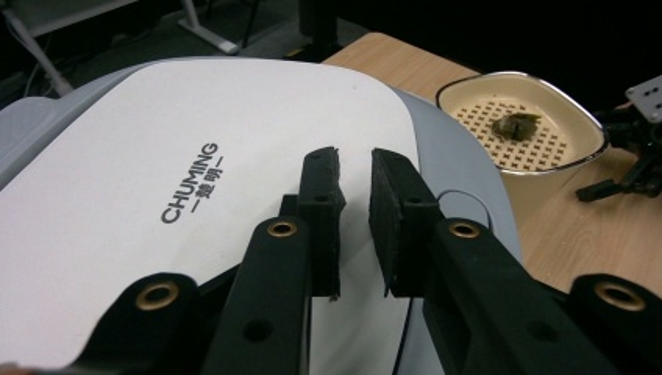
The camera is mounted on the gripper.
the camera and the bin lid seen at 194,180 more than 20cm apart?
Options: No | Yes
No
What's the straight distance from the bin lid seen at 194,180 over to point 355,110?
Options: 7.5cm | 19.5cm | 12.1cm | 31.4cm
7.5cm
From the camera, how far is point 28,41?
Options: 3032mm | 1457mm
1457mm
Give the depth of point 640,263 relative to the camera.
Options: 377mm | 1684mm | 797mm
377mm
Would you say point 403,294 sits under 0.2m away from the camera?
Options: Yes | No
Yes
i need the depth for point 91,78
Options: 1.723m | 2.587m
1.723m
